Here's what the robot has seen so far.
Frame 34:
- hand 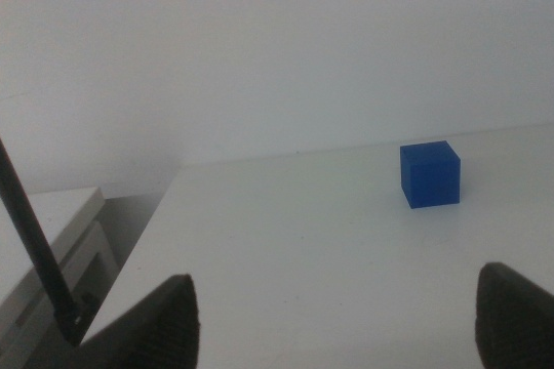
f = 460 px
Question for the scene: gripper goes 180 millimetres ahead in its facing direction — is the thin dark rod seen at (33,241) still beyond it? yes
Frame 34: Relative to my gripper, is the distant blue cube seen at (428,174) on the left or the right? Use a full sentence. To grasp the distant blue cube seen at (428,174), the jaws have to slide right.
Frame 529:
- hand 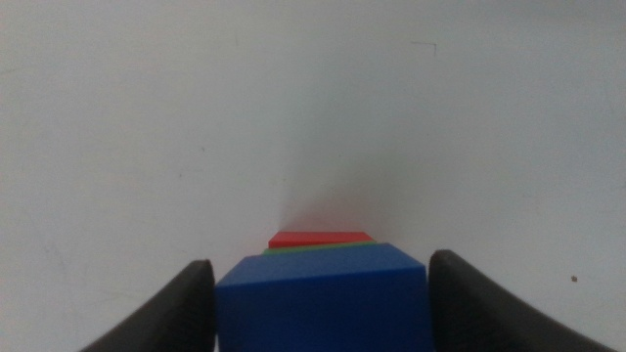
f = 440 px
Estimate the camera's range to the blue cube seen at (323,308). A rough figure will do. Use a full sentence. Relative to the camera, the blue cube seen at (323,308) sits at a depth of 109 millimetres.
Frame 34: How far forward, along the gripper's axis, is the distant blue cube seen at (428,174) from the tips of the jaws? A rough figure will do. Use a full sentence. Only counting the approach direction, the distant blue cube seen at (428,174) is forward of the fingertip plane by 336 millimetres.
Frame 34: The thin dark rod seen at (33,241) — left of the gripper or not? yes
